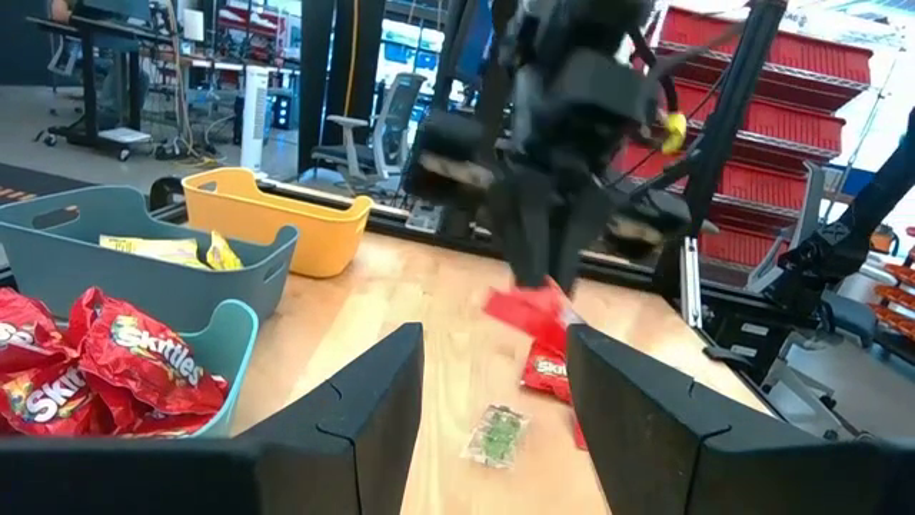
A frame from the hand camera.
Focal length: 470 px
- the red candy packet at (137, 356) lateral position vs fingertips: left: 18.6 centimeters
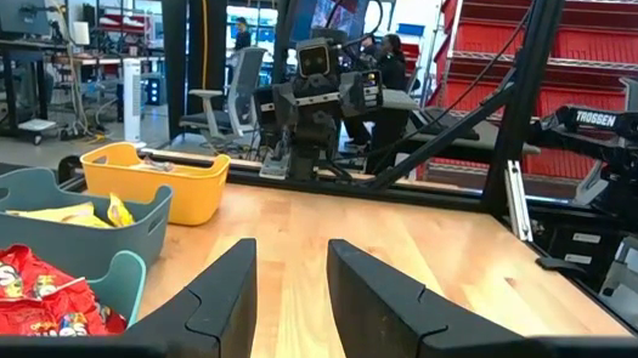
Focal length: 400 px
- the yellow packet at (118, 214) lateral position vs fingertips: left: 16.9 centimeters
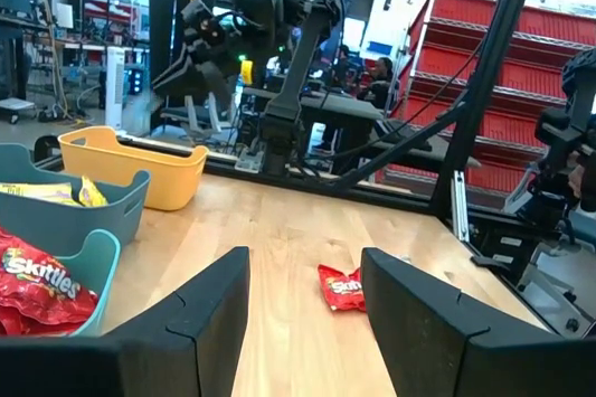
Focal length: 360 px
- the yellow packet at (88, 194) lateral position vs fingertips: left: 22.9 centimeters
